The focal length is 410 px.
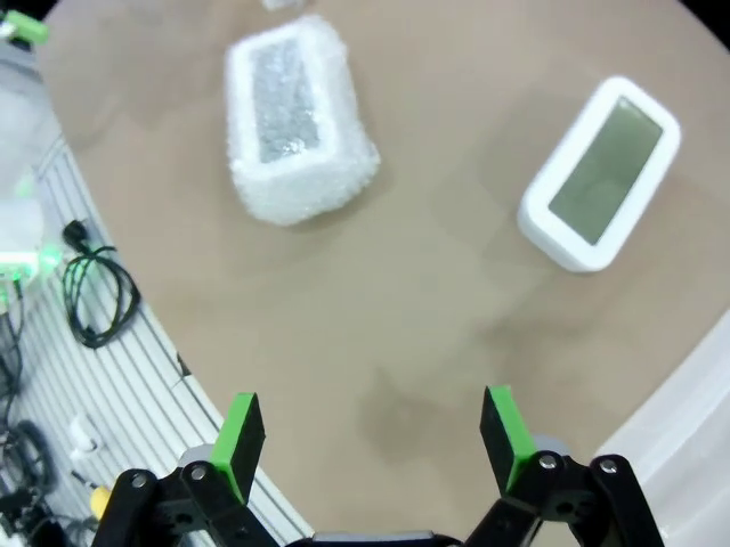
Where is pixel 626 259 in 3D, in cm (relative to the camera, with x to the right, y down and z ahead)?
(19.6, -1.7, 27.1)

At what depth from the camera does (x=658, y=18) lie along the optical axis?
0.263 metres

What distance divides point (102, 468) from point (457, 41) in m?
0.737

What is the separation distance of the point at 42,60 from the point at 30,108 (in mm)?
1156

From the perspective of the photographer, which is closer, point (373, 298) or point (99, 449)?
point (373, 298)

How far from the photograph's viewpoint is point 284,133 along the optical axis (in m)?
0.256

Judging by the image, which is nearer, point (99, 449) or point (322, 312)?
point (322, 312)

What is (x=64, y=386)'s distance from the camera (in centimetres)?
54.1

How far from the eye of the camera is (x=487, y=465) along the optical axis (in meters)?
0.286

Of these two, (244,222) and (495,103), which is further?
(244,222)

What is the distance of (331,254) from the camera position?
12.50 inches

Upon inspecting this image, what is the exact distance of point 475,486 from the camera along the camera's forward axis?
0.942 ft

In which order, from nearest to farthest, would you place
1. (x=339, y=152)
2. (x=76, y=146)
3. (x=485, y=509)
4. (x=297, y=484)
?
(x=339, y=152) < (x=485, y=509) < (x=297, y=484) < (x=76, y=146)

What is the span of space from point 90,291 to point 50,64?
34.9 centimetres

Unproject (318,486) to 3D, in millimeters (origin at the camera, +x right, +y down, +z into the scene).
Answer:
(-39, 168, 313)

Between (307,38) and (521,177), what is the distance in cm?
19.1

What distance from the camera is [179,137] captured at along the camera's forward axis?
1.159ft

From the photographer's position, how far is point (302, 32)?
27.4 centimetres

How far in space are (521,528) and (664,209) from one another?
297mm

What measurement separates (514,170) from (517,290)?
89 mm

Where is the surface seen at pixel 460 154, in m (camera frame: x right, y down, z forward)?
(0.071, -0.096, 0.300)

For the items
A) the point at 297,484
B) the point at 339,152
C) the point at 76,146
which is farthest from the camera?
the point at 76,146

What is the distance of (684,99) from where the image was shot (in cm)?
25.9
